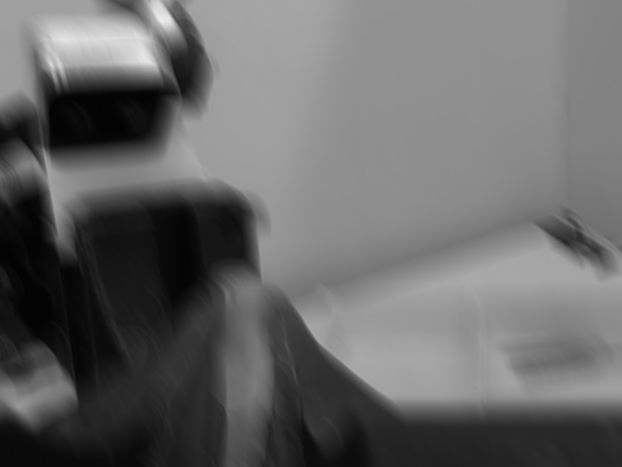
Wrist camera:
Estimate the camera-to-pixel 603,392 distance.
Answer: 57.3 cm
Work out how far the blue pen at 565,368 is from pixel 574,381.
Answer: 1.5 cm
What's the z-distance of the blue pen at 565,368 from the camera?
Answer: 59.9 cm
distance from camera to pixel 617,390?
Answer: 57.2 cm
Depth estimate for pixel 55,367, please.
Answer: 77.9 cm
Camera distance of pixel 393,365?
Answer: 65.9 cm
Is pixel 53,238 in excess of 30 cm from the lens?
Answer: no
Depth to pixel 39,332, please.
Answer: 28.7 cm
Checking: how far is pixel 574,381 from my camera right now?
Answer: 59.2 cm
